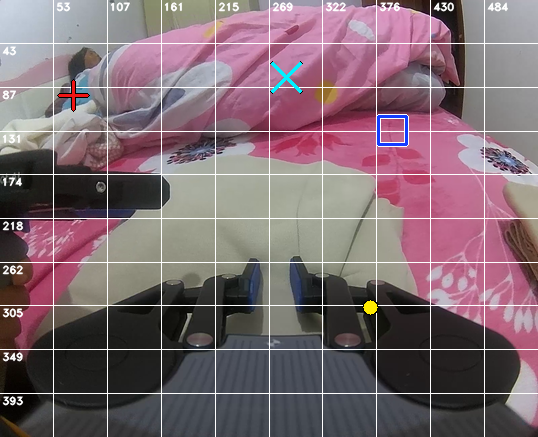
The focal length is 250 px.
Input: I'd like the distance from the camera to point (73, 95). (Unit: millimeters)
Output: Approximately 832 mm.
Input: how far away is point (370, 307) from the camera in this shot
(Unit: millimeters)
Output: Approximately 81 mm.
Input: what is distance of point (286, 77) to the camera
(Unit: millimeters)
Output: Approximately 430 mm.
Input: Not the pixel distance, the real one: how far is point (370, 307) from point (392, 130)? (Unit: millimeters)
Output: Approximately 475 mm.
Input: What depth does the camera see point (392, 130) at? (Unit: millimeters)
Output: Approximately 460 mm.
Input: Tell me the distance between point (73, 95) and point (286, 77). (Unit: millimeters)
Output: Approximately 1108 mm.
